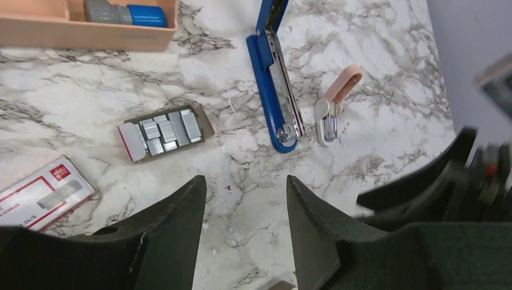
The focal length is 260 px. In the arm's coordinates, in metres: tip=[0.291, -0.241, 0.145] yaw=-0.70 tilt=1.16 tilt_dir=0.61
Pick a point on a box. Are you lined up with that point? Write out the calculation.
Box: at (50, 193)
Going straight down, the gripper lands at: (181, 192)
Offset right in the image ≈ -0.103 m
Offset up in the image ≈ -0.004 m
Image right, in the arm's axes = (cos(yaw), sin(yaw)) = (cos(-0.70), sin(-0.70)) = (0.765, -0.644)
Image up, in the arm's axes = (-sin(yaw), cos(yaw)) = (0.644, 0.765)
Move = offset right * image right + offset up * image up = -0.103 * (0.765, -0.644) + (-0.004) * (0.644, 0.765) = (-0.081, 0.063) m
New position = tip + move = (0.291, -0.241) + (-0.081, 0.063) = (0.210, -0.178) m
Length of the move = sqrt((-0.081)^2 + 0.063^2) = 0.103 m
Lined up (within 0.02 m)? 0.103 >= 0.02, so no
